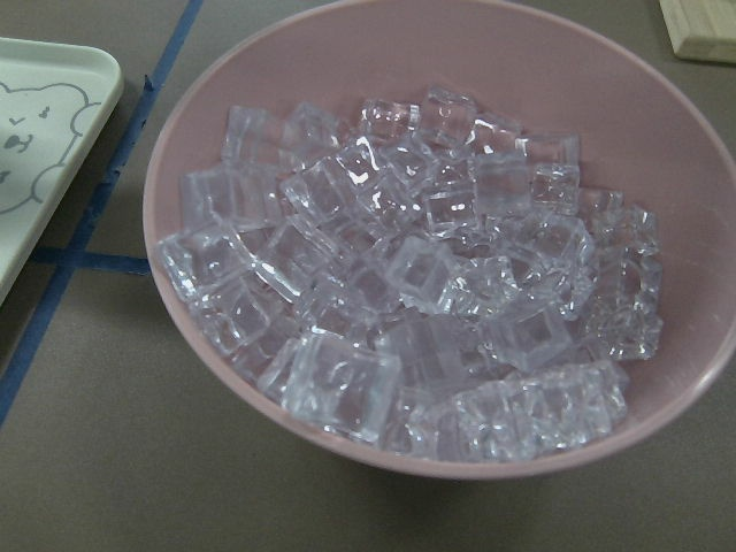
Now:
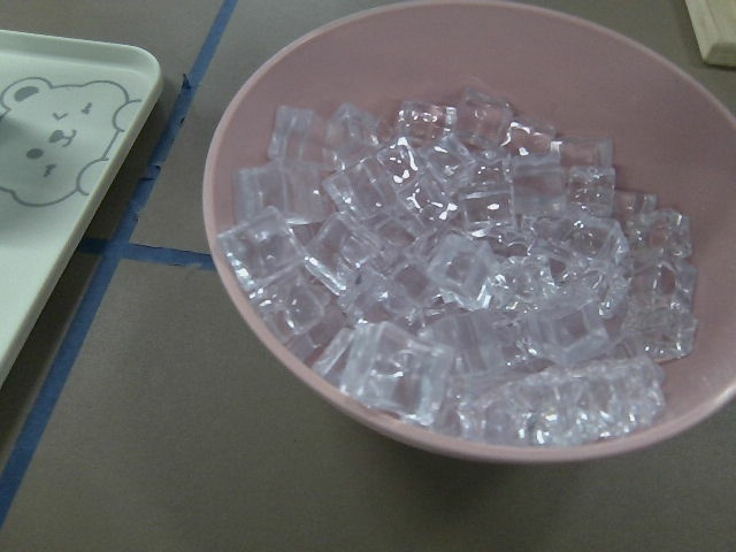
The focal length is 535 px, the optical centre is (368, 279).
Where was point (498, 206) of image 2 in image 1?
[463, 206]
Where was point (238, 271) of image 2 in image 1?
[178, 280]
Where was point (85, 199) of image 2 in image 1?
[39, 207]
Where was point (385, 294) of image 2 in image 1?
[341, 301]
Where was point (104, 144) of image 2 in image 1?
[60, 149]
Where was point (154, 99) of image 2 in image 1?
[114, 101]
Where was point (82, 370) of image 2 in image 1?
[32, 386]
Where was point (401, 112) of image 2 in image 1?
[364, 110]
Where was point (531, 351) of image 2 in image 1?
[493, 356]
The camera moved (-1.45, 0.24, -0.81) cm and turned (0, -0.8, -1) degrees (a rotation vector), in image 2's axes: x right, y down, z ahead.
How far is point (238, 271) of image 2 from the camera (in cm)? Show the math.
Match in image 1: (178, 280)
Lens distortion: small
With the camera's turn undone = (178, 280) rotated by (0, 0.8, 1) degrees = (186, 277)
Disparity in x = 186 - 238 = -52 px
Pixels from centre = 186 - 368 = -182 px
Depth = (focal length * move right - pixels from centre * move ahead) / disparity = (535 * (-1.45) - (-182) * (-0.81)) / (-52) = (-775.75 - 147.42) / (-52) = -923.17 / (-52) = 17.8 cm
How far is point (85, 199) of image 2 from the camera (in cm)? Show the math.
Match in image 1: (39, 207)
Lens distortion: small
With the camera's turn undone = (39, 207) rotated by (0, 0.8, 1) degrees = (50, 202)
Disparity in x = 50 - 85 = -35 px
Pixels from centre = 50 - 368 = -318 px
Depth = (focal length * move right - pixels from centre * move ahead) / disparity = (535 * (-1.45) - (-318) * (-0.81)) / (-35) = (-775.75 - 257.58) / (-35) = -1033.33 / (-35) = 29.5 cm
